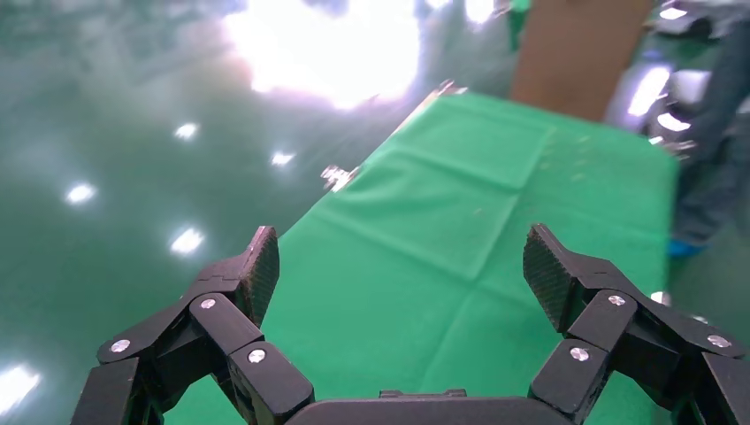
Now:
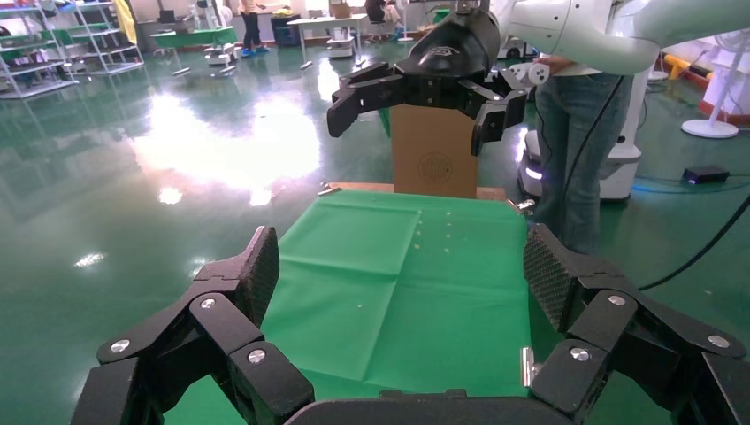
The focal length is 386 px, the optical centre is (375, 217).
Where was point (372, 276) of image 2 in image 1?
[492, 185]
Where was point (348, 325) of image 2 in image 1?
[464, 227]
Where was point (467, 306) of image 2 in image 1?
[594, 237]
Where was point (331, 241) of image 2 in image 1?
[450, 142]
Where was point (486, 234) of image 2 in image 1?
[624, 168]
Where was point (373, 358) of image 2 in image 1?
[489, 264]
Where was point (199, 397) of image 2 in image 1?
[317, 259]
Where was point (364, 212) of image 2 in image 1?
[487, 120]
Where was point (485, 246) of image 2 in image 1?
[621, 180]
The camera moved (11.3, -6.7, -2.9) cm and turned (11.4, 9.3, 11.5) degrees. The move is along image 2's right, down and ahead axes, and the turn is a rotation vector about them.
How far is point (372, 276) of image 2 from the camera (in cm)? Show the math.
Match in image 1: (492, 185)
Lens distortion: small
Without the rotation = (492, 185) rotated by (-11.4, -9.3, -11.5) degrees = (426, 246)
Shift in x = 426 - 372 = 54 px
Pixels from centre = 426 - 375 = 51 px
Depth = (focal length · move right - pixels from centre · move ahead) / shift = (386 · 11.3 - 51 · (-2.9)) / 54 = (4361.8 - (-147.9)) / 54 = 4509.7 / 54 = 83.5 cm
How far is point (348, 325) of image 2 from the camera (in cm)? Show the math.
Match in image 1: (464, 227)
Lens distortion: small
Without the rotation = (464, 227) rotated by (-11.4, -9.3, -11.5) degrees = (409, 292)
Shift in x = 409 - 348 = 61 px
Pixels from centre = 409 - 375 = 34 px
Depth = (focal length · move right - pixels from centre · move ahead) / shift = (386 · 11.3 - 34 · (-2.9)) / 61 = (4361.8 - (-98.6)) / 61 = 4460.4 / 61 = 73.1 cm
